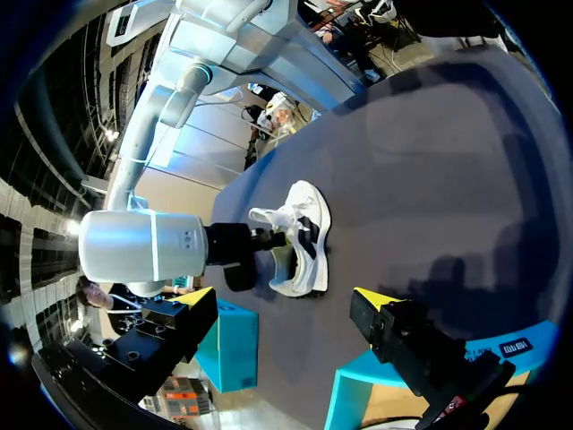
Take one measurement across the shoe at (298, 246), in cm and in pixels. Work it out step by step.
Real size ≈ 20.5 cm
Edge pixels: (285, 203), (312, 291)
Size in the image = sqrt((312 - 285)^2 + (291 - 203)^2) = 92 px
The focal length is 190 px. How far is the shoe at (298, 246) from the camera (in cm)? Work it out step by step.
Distance = focal length * real size / size in the image = 190 * 20.5 / 92 = 42.3 cm
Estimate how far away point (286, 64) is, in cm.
58.2
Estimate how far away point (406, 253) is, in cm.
28.6
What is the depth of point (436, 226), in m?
0.250
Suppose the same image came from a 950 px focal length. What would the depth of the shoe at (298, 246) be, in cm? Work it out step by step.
Distance = focal length * real size / size in the image = 950 * 20.5 / 92 = 211.7 cm
